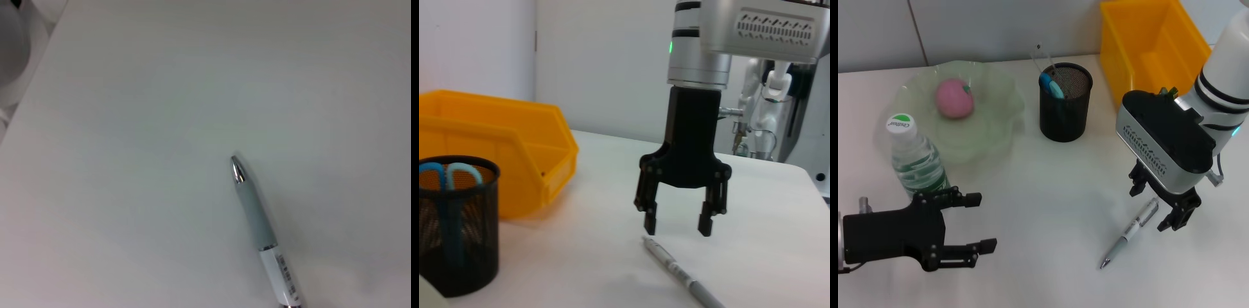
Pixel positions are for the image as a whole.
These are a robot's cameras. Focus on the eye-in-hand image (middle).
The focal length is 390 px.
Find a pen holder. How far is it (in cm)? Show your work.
Location: (457, 237)
Edge pixels: (459, 155), (459, 296)
Size in the image = 296 - 155 = 141 px
Actual size ≈ 12.8 cm
Distance from the camera = focal length * actual size / size in the image = 390 * 12.8 / 141 = 35.4 cm
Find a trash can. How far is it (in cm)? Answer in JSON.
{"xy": [502, 148], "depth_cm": 43.5}
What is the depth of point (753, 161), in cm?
78.5
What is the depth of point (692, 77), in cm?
32.3
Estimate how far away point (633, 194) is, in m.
0.583
